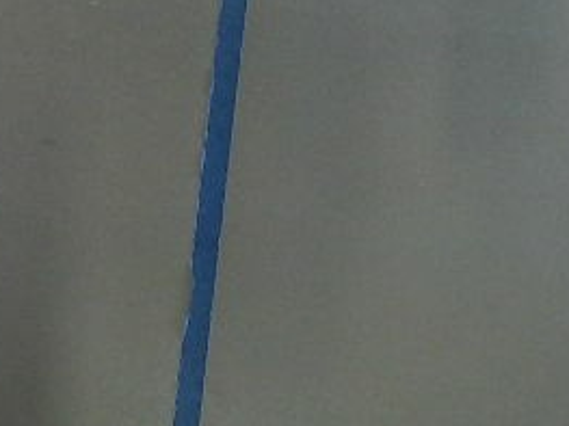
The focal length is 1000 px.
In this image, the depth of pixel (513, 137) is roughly 379 millimeters.
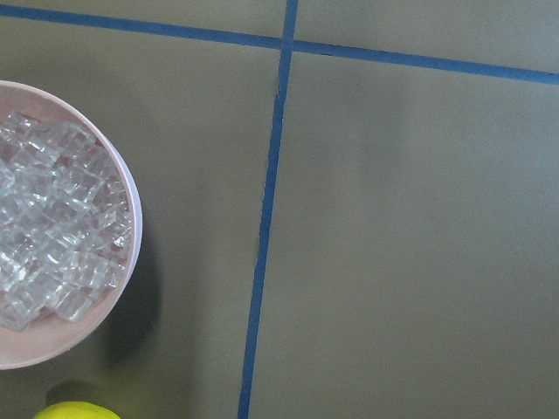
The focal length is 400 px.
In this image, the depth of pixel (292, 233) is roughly 378 millimeters.
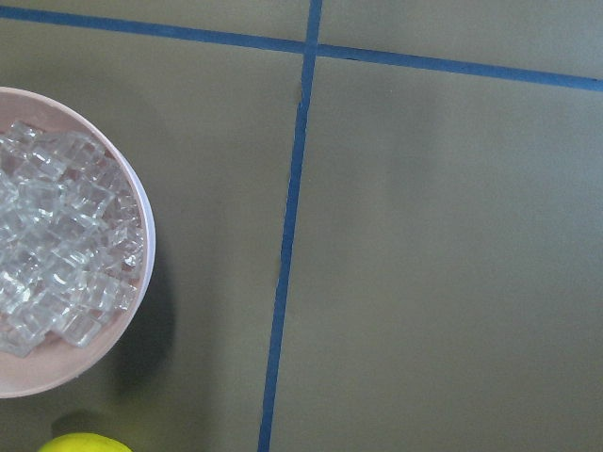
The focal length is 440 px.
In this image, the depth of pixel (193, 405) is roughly 383 millimeters.
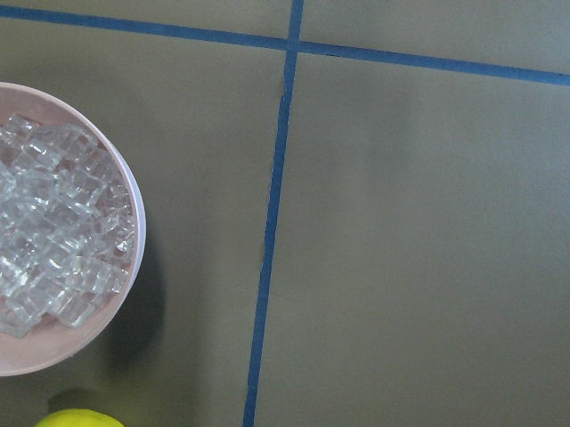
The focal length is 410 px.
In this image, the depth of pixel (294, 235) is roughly 379 millimeters.
